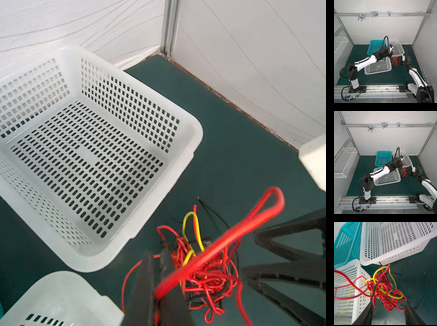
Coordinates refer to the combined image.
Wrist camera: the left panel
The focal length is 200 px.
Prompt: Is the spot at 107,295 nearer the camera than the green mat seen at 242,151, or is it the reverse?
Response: the spot at 107,295

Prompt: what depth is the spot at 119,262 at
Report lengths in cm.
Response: 31.7 centimeters

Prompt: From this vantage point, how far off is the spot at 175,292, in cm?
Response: 7.4 centimeters

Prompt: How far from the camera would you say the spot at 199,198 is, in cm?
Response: 38.3 centimeters

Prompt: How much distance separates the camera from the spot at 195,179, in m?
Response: 0.402 meters

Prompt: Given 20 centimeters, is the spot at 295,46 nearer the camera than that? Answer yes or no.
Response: no

